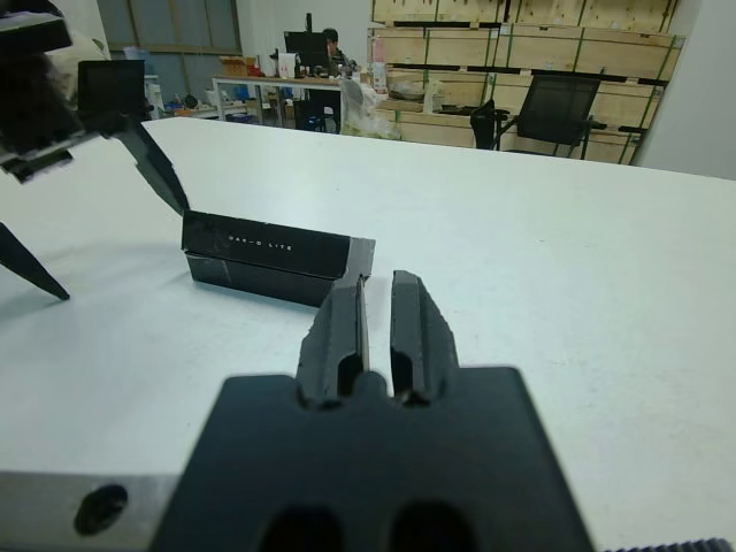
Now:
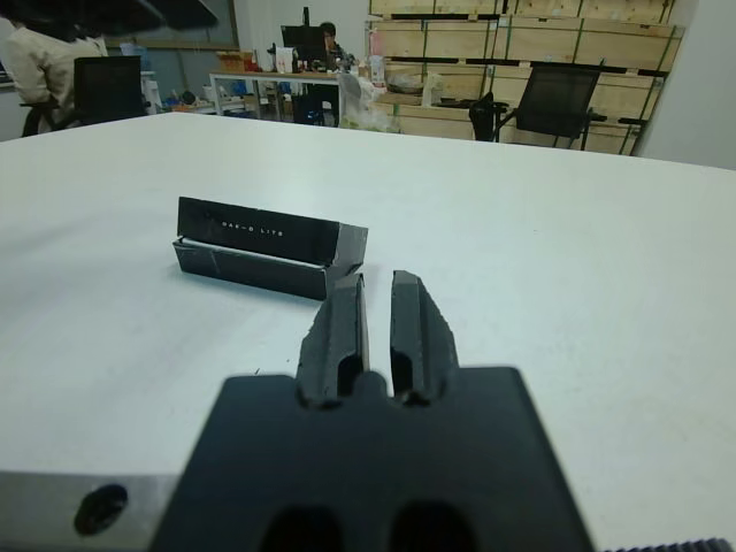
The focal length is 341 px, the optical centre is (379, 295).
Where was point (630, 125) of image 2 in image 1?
[630, 134]
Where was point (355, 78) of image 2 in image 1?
[358, 84]
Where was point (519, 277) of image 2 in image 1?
[524, 288]
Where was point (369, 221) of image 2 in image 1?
[374, 231]
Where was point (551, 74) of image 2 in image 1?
[552, 82]
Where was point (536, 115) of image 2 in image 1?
[537, 123]
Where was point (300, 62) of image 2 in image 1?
[302, 68]
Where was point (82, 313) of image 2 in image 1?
[94, 322]
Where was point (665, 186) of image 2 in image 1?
[666, 197]
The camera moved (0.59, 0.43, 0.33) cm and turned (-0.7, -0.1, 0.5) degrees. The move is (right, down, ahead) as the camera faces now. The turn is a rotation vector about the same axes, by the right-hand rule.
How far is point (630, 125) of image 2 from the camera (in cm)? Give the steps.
Match in image 1: (630, 134)
Lens distortion: small
Without the rotation = (630, 134) rotated by (0.7, 0.1, -0.5) degrees = (631, 126)
Shift in x = 631 - 630 = 1 px, too small to triangulate
Depth by eye ≈ 213.7 cm
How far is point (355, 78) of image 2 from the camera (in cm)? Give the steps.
Match in image 1: (358, 84)
Lens distortion: small
Without the rotation = (358, 84) rotated by (0.7, 0.1, -0.5) degrees = (357, 78)
Shift in x = 357 - 355 = 2 px, too small to triangulate
Depth by eye ≈ 265.7 cm
